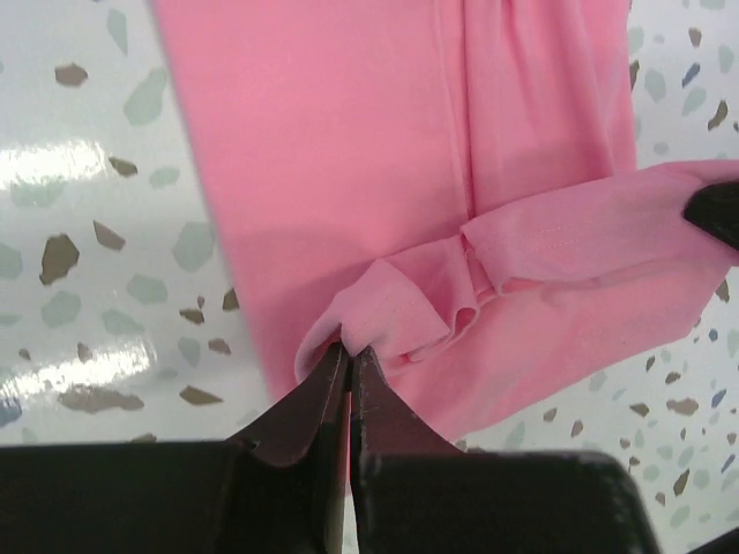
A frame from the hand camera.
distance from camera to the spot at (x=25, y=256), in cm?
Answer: 16.9 cm
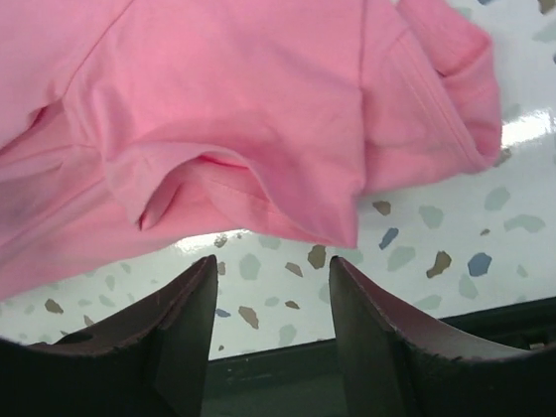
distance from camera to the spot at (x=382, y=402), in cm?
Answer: 7.6 cm
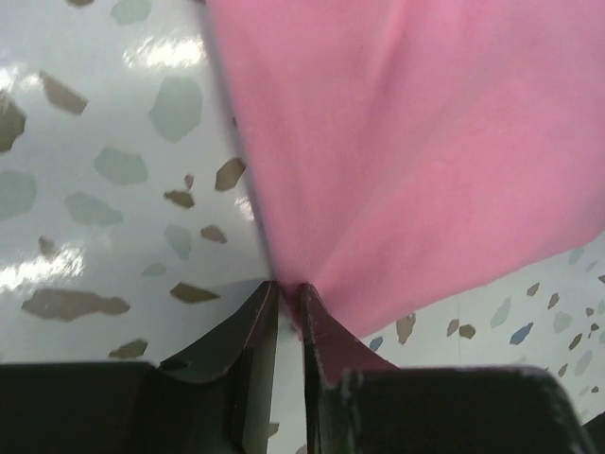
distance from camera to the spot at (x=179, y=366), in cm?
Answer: 7.0 cm
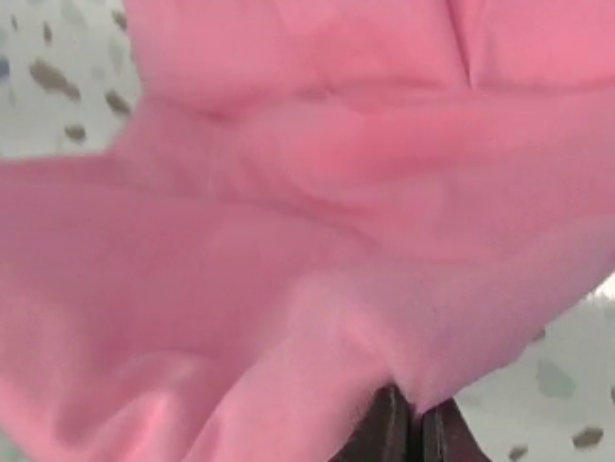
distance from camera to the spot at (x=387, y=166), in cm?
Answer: 28.3 cm
